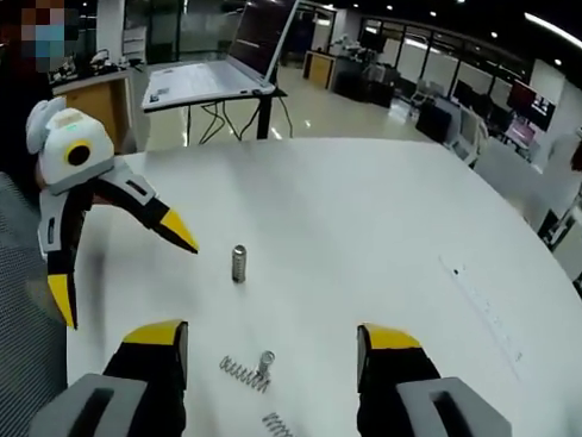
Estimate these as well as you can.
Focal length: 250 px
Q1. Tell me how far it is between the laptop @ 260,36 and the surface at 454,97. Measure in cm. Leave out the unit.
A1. 492.0

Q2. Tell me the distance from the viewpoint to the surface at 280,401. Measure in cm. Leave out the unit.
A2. 19.9

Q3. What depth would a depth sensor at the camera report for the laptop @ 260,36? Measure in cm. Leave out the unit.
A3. 45.7

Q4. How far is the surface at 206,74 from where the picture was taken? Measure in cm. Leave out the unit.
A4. 52.4

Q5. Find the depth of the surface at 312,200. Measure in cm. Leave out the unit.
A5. 44.9

